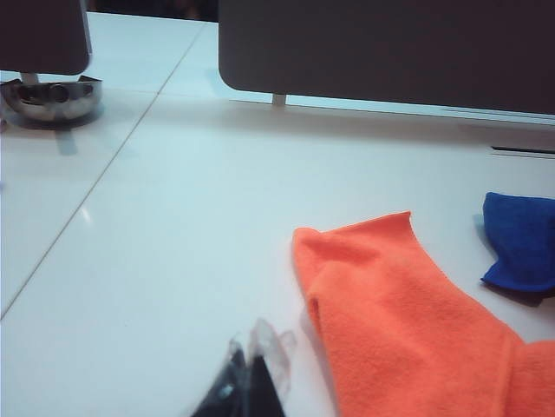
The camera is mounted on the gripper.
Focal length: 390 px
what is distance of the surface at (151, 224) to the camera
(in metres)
Somewhere near 0.37 metres.
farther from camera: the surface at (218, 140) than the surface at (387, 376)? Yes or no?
Yes.
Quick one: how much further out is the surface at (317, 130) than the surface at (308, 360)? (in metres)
The surface at (317, 130) is 0.34 metres farther back.
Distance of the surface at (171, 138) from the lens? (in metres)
Approximately 0.53 metres.
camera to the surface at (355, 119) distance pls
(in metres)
Around 0.65 metres.
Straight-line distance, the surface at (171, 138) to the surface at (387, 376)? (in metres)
I get 0.41 metres.
